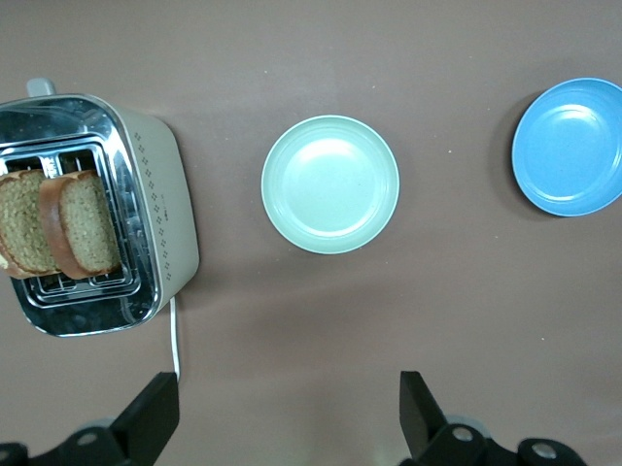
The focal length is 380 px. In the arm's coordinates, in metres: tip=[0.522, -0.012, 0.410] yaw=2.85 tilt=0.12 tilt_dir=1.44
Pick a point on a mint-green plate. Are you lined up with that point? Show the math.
Mint-green plate: pixel (330, 185)
Where the gripper would land: (301, 222)
Offset right in the image ≈ 0.044 m
Offset up in the image ≈ 0.054 m
Image right, in the arm's axes = (cos(yaw), sin(yaw)) = (cos(2.85), sin(2.85)) = (-0.958, 0.287)
Image up, in the arm's axes = (-sin(yaw), cos(yaw)) = (-0.287, -0.958)
Move = offset right × image right + offset up × image up = 0.044 × (-0.958, 0.287) + 0.054 × (-0.287, -0.958) = (-0.058, -0.039) m
New position = tip + move = (0.522, -0.012) + (-0.058, -0.039) = (0.464, -0.051) m
Length of the move = √((-0.058)² + (-0.039)²) = 0.070 m
Lined up (within 0.02 m)? 0.070 ≥ 0.02, so no
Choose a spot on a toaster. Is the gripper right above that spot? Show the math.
Toaster: pixel (160, 209)
Where the gripper would land: (301, 222)
Offset right in the image ≈ -0.158 m
Offset up in the image ≈ 0.041 m
Image right, in the arm's axes = (cos(yaw), sin(yaw)) = (cos(2.85), sin(2.85)) = (-0.958, 0.287)
Image up, in the arm's axes = (-sin(yaw), cos(yaw)) = (-0.287, -0.958)
Move = offset right × image right + offset up × image up = -0.158 × (-0.958, 0.287) + 0.041 × (-0.287, -0.958) = (0.140, -0.085) m
New position = tip + move = (0.522, -0.012) + (0.140, -0.085) = (0.662, -0.097) m
Length of the move = √(0.140² + (-0.085)²) = 0.164 m
Lined up (within 0.02 m)? 0.164 ≥ 0.02, so no
